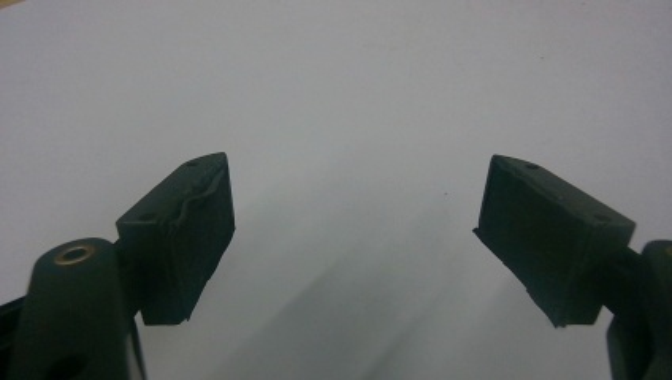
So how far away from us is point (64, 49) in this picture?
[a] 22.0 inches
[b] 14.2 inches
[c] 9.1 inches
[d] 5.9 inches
[c]

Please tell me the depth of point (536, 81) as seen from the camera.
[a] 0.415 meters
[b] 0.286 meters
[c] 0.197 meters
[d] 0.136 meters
[c]

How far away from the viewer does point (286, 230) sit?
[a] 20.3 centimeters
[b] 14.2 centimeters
[b]

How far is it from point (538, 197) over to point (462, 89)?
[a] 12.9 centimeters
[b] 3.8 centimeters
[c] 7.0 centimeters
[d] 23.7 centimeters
[a]

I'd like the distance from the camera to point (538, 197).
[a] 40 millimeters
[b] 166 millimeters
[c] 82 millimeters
[c]

